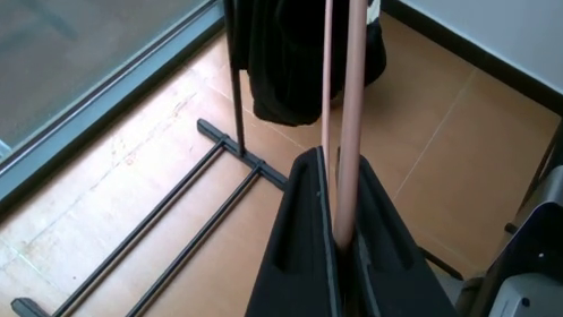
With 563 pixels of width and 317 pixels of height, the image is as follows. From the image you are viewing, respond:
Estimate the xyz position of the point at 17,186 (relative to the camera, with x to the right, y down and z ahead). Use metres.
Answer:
(-0.867, 0.093, 1.246)

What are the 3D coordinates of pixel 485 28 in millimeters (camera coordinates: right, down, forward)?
(838, -534, 1485)

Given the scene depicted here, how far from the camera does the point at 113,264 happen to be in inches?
46.82

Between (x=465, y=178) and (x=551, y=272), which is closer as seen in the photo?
(x=551, y=272)

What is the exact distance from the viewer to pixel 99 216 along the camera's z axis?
4.162 ft

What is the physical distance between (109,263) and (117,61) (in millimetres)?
749

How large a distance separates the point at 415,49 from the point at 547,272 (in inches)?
58.40

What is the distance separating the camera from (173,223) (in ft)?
4.152

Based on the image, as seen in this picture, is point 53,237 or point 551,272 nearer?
point 551,272

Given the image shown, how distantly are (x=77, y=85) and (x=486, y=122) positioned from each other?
61.63 inches

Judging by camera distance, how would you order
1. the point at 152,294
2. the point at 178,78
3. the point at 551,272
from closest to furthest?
1. the point at 551,272
2. the point at 152,294
3. the point at 178,78

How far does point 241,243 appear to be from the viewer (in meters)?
1.238

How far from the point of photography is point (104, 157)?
1.380m

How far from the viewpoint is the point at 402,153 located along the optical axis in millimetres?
1380

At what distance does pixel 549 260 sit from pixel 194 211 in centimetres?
110.2

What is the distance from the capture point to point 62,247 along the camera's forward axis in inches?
47.75

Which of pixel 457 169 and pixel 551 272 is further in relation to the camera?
pixel 457 169

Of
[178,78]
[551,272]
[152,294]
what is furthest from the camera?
[178,78]

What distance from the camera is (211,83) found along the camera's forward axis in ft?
5.168

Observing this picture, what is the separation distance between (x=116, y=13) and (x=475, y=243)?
4.782ft

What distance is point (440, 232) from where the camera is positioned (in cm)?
121.8

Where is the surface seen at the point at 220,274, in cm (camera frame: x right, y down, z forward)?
(-19.8, 37.5, 118.5)

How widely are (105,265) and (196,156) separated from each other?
0.475m
